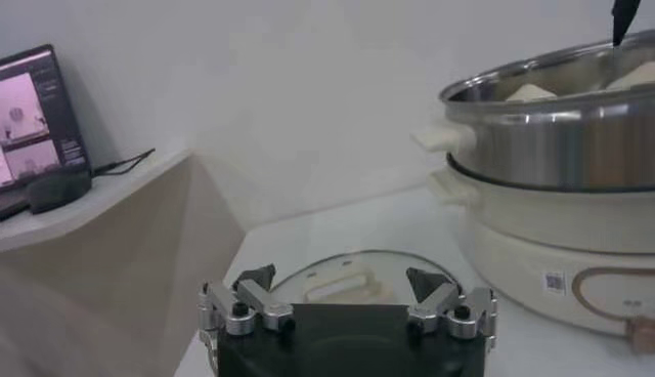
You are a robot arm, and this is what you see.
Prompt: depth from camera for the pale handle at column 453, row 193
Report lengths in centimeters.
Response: 35.0 cm

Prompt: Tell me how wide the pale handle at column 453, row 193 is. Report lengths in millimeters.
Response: 32 mm

